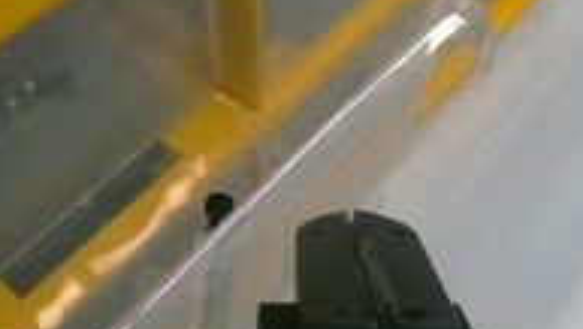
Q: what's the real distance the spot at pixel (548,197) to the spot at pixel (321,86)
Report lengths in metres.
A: Around 0.172 metres.
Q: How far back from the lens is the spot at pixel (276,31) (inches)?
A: Roughly 7.5 inches from the viewpoint.
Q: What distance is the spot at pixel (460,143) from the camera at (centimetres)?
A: Roughly 35.7 centimetres from the viewpoint.
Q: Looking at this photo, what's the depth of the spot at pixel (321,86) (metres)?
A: Approximately 0.228 metres.
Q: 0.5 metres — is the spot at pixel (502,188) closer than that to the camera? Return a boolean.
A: True
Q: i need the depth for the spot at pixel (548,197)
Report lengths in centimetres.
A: I'd estimate 33.9 centimetres.
